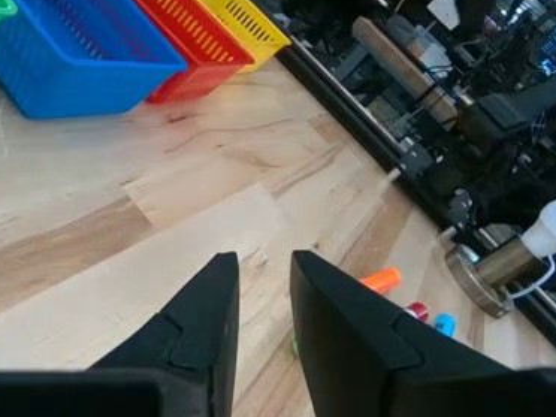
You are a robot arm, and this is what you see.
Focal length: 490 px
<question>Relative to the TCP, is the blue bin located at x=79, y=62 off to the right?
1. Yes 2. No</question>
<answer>2</answer>
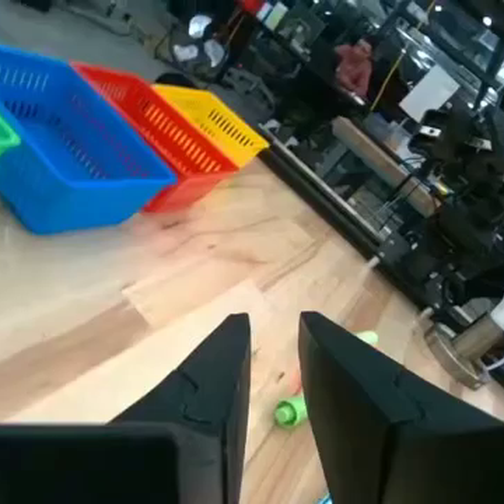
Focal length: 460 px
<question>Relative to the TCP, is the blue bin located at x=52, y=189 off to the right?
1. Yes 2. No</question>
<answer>2</answer>
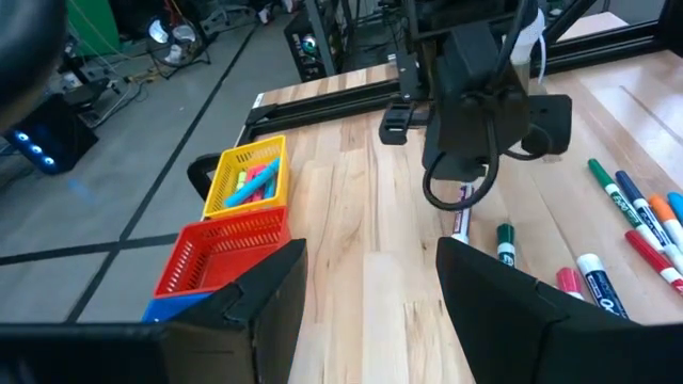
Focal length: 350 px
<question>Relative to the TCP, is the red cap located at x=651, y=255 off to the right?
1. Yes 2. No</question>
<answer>1</answer>
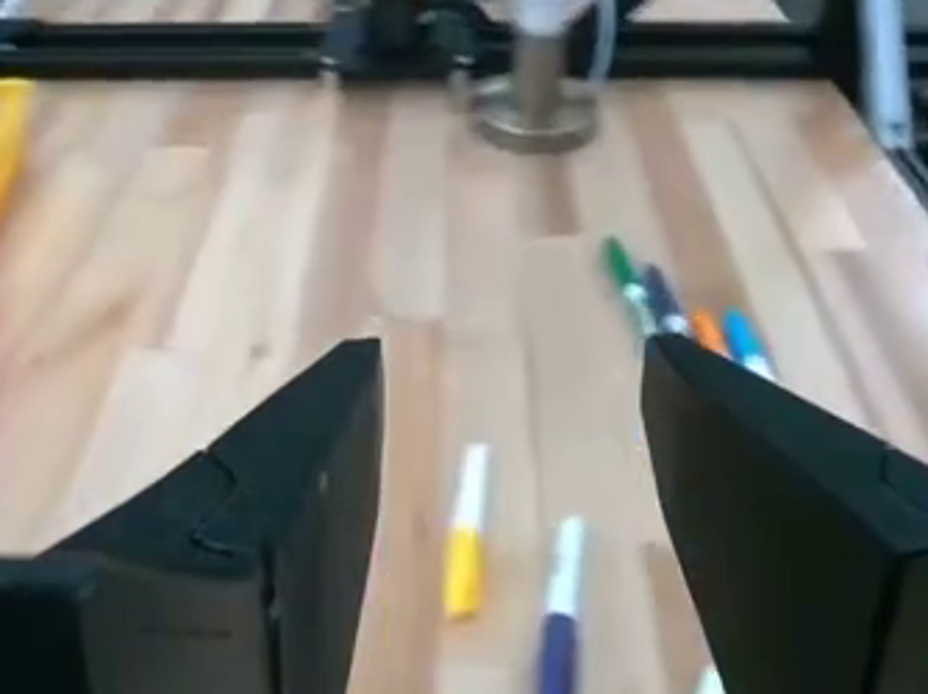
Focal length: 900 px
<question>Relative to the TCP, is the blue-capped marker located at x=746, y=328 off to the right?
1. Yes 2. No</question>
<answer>1</answer>
